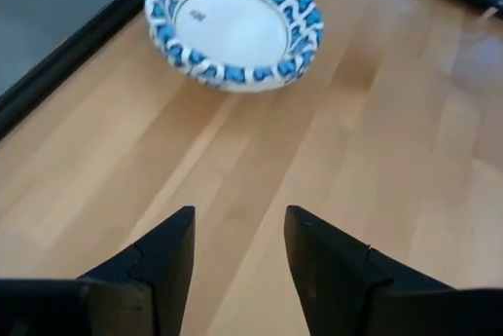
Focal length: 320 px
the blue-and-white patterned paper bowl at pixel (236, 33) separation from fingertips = 30 cm
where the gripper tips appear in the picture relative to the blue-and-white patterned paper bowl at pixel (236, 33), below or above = below
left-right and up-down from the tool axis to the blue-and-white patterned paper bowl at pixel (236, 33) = right: 2 cm, up: 7 cm
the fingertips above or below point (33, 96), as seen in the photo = below
